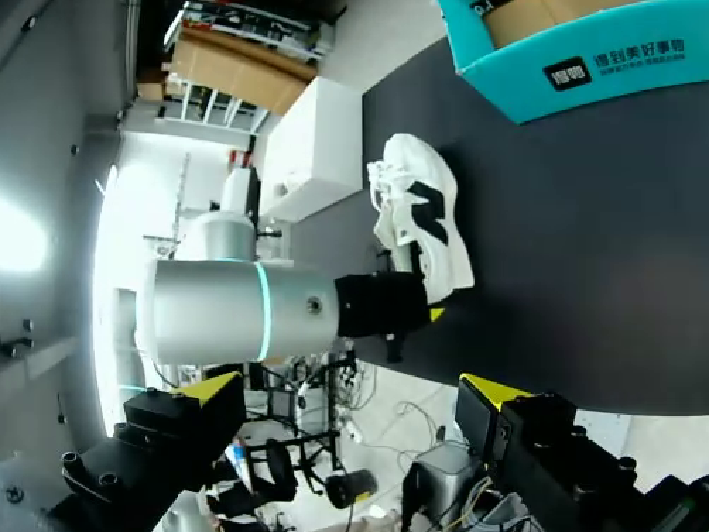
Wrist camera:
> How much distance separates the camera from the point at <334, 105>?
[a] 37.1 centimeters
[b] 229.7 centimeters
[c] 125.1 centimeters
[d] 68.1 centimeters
[d]
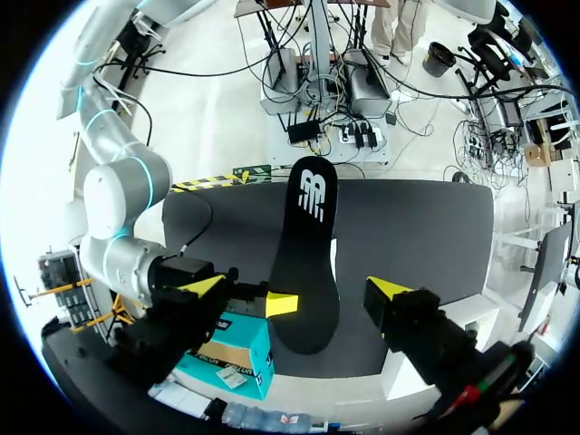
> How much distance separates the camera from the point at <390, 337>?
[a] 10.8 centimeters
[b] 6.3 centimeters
[b]
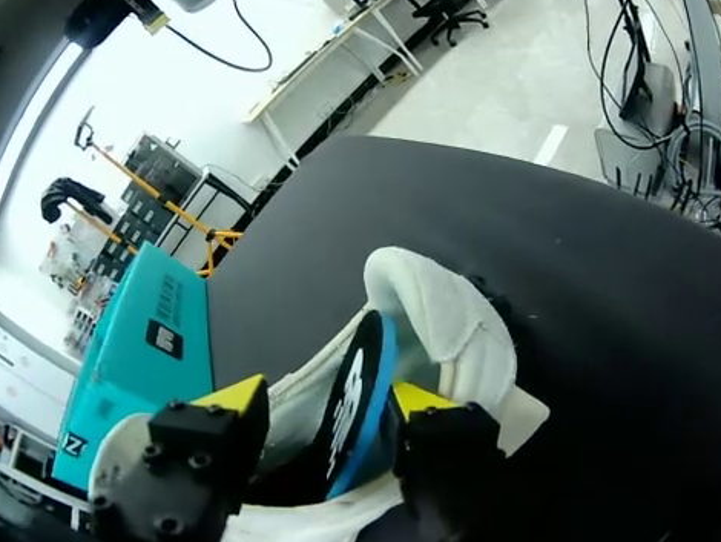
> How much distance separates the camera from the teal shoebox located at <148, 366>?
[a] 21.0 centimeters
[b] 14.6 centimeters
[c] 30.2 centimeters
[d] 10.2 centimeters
[c]
